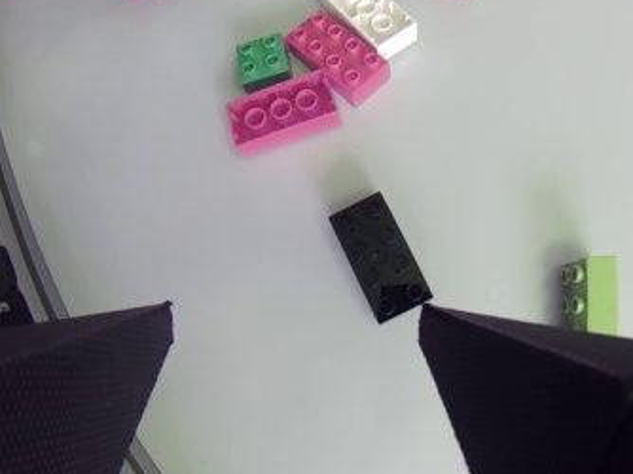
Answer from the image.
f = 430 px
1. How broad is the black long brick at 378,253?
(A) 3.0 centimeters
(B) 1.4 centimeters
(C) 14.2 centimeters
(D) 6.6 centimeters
A
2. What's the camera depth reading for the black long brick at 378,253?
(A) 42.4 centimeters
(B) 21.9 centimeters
B
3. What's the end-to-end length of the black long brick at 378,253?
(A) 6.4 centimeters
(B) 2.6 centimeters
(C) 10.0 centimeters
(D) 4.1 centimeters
A
